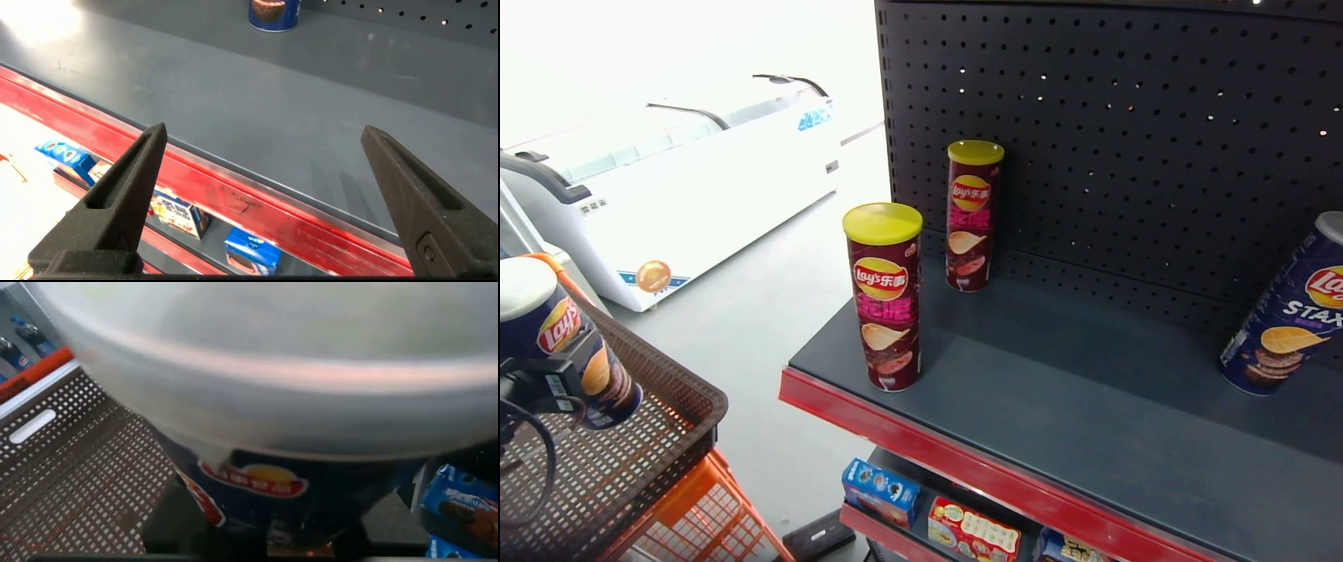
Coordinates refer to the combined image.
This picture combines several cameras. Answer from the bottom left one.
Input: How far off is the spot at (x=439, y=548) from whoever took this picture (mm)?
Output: 451 mm
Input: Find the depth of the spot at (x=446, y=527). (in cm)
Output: 52.8 cm
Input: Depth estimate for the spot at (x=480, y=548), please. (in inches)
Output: 19.4 in
